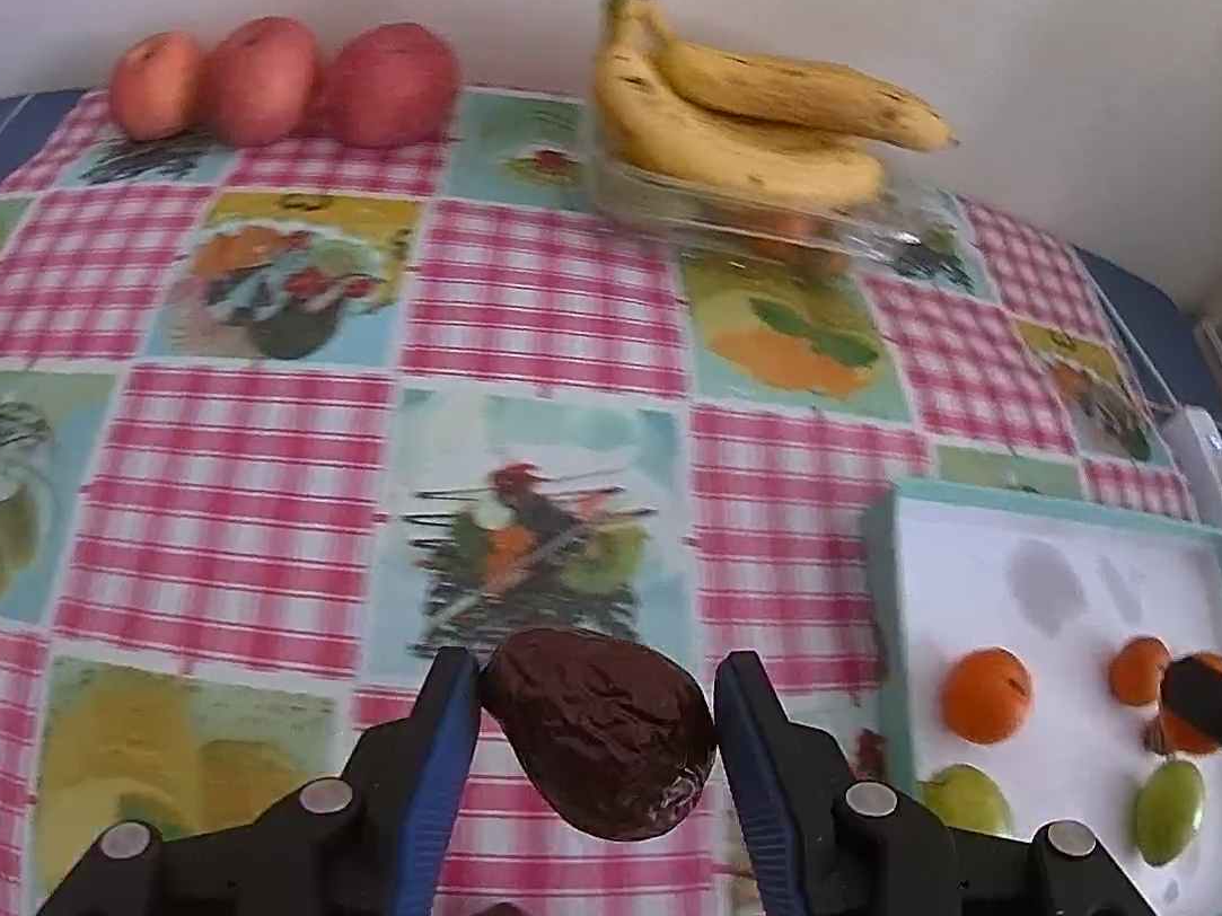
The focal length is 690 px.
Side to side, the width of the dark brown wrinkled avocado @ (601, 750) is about 34 millimeters.
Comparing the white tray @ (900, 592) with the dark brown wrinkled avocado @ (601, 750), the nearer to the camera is the dark brown wrinkled avocado.
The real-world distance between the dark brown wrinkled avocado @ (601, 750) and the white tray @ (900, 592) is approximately 178 millimeters.
